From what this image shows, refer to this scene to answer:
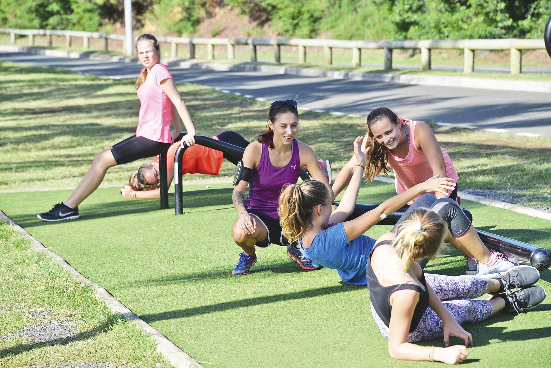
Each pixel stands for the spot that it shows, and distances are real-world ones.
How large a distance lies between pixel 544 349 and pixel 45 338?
115 inches

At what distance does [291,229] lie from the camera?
8.12 metres

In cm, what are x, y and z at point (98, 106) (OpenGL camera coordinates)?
(-461, 202, -3344)

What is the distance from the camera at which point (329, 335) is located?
746 centimetres

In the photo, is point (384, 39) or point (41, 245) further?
point (384, 39)

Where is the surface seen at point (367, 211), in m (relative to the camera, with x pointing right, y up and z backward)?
(0.74, -0.22, -10.27)

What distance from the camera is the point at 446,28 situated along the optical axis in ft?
168

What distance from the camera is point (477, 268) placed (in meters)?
8.89

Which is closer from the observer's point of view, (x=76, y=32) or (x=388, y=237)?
(x=388, y=237)

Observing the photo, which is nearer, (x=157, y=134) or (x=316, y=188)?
(x=316, y=188)

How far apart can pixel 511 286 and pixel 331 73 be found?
33076mm

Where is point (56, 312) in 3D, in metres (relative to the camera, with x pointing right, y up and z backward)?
(-1.46, -0.85, -8.52)

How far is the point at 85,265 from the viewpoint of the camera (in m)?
10.5

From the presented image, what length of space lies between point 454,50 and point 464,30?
6.46 m

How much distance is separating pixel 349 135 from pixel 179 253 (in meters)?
12.1

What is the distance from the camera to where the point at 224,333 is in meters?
7.63

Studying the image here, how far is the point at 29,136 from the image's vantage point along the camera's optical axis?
25.9 m

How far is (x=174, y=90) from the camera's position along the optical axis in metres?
13.0

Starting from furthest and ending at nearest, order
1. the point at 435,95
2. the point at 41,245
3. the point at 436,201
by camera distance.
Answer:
1. the point at 435,95
2. the point at 41,245
3. the point at 436,201

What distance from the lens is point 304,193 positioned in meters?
7.99

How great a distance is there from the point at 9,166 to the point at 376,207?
41.0 feet

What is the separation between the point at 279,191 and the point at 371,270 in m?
3.21

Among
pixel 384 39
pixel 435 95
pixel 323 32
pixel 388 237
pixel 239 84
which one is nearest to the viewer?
pixel 388 237
